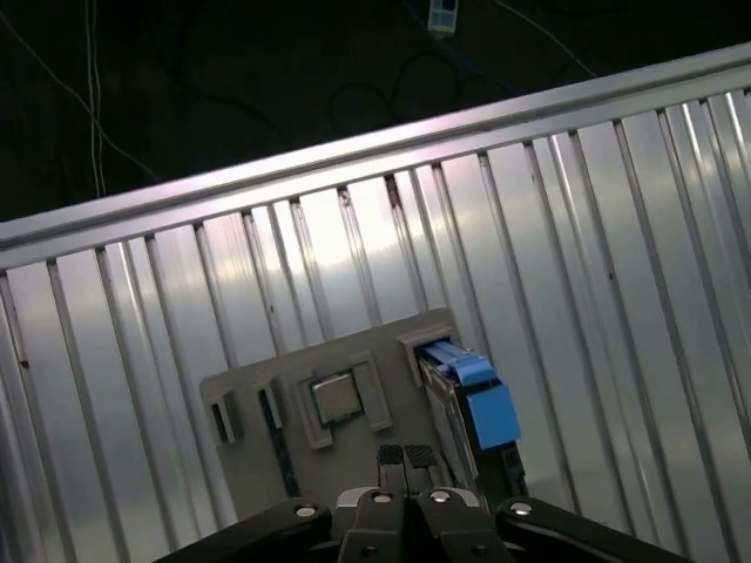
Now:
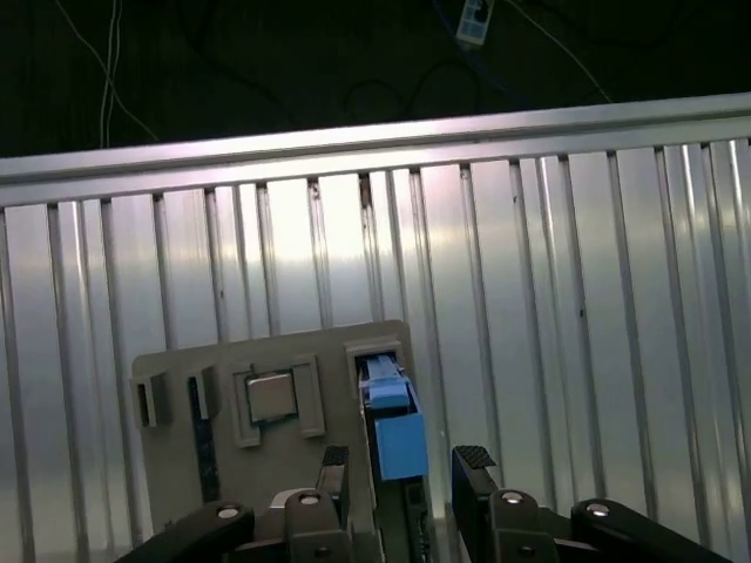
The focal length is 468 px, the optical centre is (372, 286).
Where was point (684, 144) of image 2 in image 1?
[684, 103]
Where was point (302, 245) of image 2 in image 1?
[341, 251]
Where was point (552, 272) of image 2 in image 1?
[578, 242]
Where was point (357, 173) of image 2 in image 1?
[382, 175]
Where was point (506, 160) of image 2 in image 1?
[520, 142]
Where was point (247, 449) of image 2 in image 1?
[321, 450]
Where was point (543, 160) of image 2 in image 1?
[555, 137]
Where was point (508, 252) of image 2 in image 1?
[534, 228]
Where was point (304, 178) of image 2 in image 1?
[334, 188]
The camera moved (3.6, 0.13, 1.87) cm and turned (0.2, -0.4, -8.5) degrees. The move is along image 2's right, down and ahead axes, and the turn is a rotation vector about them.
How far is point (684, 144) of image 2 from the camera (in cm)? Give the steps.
In image 1: (684, 103)
Lens distortion: small
Corrected for the turn = (684, 103) rotated by (-0.2, 0.4, 8.5) degrees = (712, 153)
Disparity in x = 712 - 684 = 28 px
Pixels from centre = 712 - 372 = 340 px
Depth = (focal length × move right - pixels from centre × move ahead) / disparity = (468 × 3.6 - 340 × 1.87) / 28 = (1684.8 - 635.8) / 28 = 1049 / 28 = 37.5 cm
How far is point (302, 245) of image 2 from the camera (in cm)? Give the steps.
In image 1: (341, 251)
Lens distortion: small
Corrected for the turn = (341, 251) rotated by (-0.2, 0.4, 8.5) degrees = (350, 249)
Disparity in x = 350 - 302 = 48 px
Pixels from centre = 350 - 372 = -22 px
Depth = (focal length × move right - pixels from centre × move ahead) / disparity = (468 × 3.6 - (-22) × 1.87) / 48 = (1684.8 - (-41.14)) / 48 = 1725.94 / 48 = 36.0 cm
